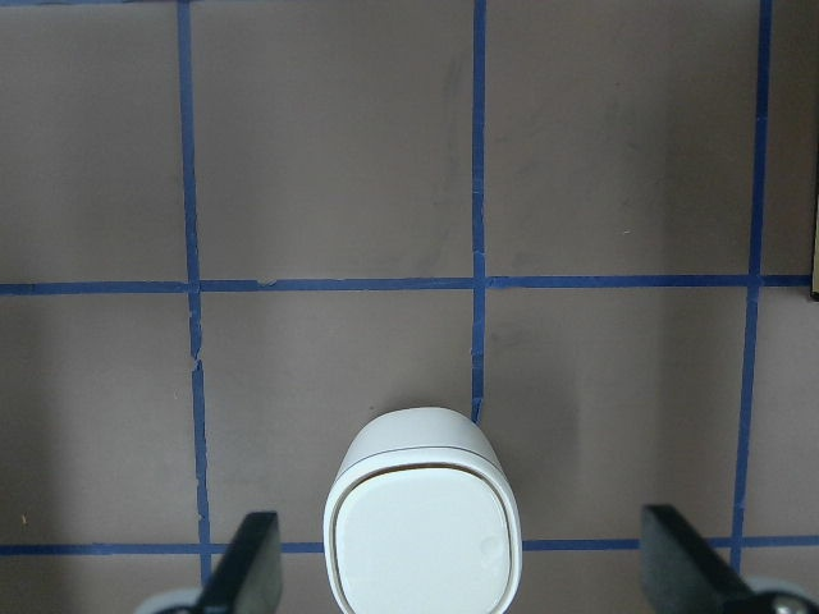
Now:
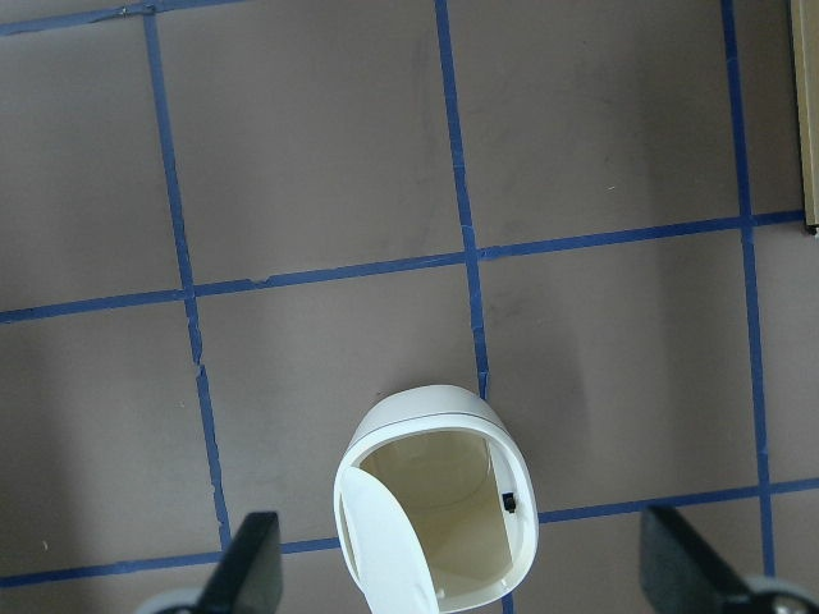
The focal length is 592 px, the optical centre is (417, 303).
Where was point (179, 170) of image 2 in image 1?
[198, 164]
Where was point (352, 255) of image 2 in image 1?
[362, 268]
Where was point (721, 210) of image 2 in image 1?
[730, 266]
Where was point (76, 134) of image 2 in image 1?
[96, 115]
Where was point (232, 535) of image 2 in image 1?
[215, 530]
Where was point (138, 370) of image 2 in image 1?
[135, 357]
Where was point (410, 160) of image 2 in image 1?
[430, 181]
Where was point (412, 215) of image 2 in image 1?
[426, 236]
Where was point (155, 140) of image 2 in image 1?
[176, 130]
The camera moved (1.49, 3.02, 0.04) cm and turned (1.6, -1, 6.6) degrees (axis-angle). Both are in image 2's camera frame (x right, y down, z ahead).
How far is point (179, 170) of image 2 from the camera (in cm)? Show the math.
Same point in image 1: (198, 164)
Lens distortion: small
Without the rotation = (198, 164) rotated by (-1.6, 1, -6.6) degrees = (197, 207)
Shift in y = 207 - 170 = 37 px
Pixels from centre = 207 - 303 = -96 px
Depth = (focal length * move down - pixels from centre * move ahead) / shift = (592 * 3.02 - (-96) * 0.04) / 37 = (1787.84 - (-3.84)) / 37 = 1791.68 / 37 = 48.4 cm
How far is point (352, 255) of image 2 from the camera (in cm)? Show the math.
Same point in image 1: (362, 268)
Lens distortion: small
Without the rotation = (362, 268) rotated by (-1.6, 1, -6.6) degrees = (370, 291)
Shift in y = 291 - 255 = 36 px
Pixels from centre = 291 - 303 = -12 px
Depth = (focal length * move down - pixels from centre * move ahead) / shift = (592 * 3.02 - (-12) * 0.04) / 36 = (1787.84 - (-0.48)) / 36 = 1788.32 / 36 = 49.7 cm
